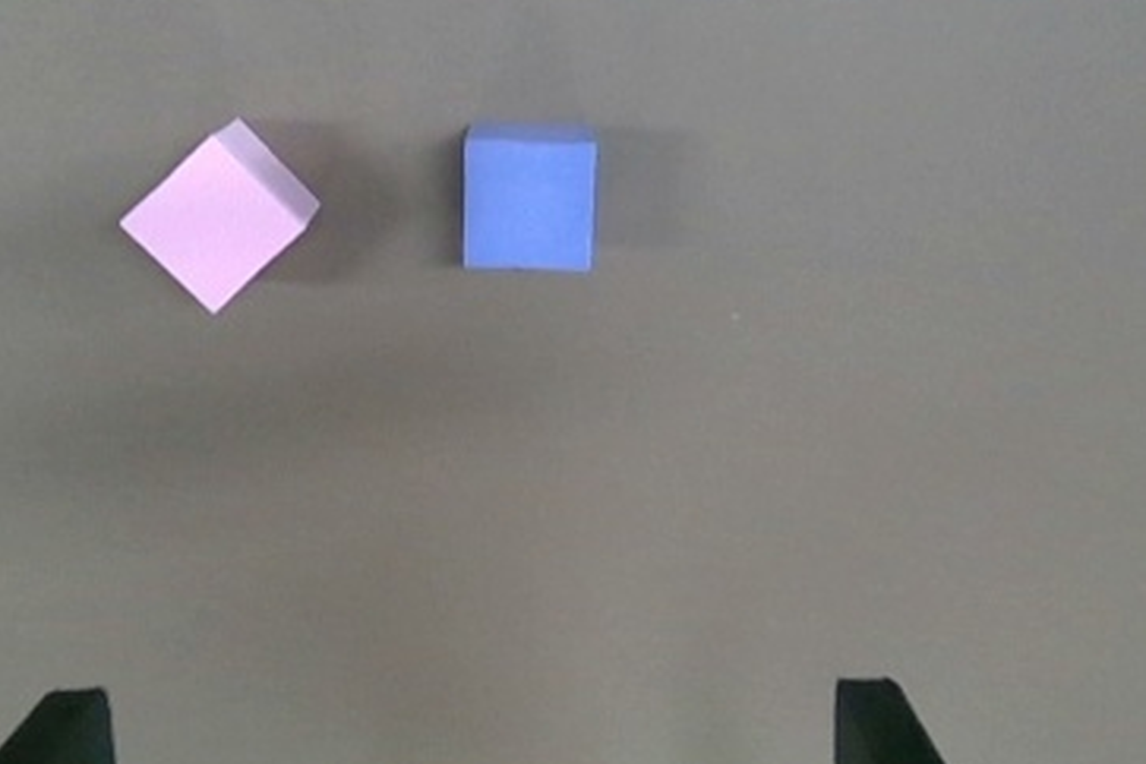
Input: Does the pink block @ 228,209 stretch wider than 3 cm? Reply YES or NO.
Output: YES
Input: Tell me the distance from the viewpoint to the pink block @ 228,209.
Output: about 55.4 cm
